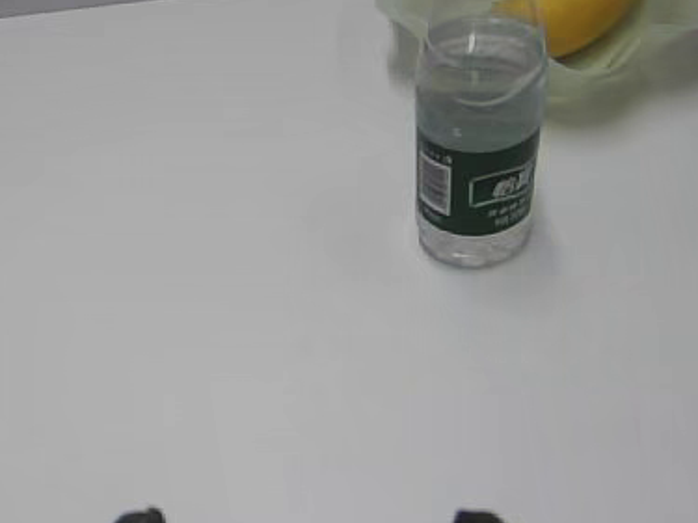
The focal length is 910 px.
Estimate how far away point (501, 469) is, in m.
0.393
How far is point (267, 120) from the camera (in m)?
0.579
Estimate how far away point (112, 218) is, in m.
0.533
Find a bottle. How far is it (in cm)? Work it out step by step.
Position in the image: (483, 58)
Endpoints: (415, 85), (541, 96)
Span in the image = sqrt((541 - 415)^2 + (96 - 85)^2) = 126 px
Real span: about 5.6 cm
Distance = focal length * real span / span in the image = 910 * 5.6 / 126 = 40.4 cm
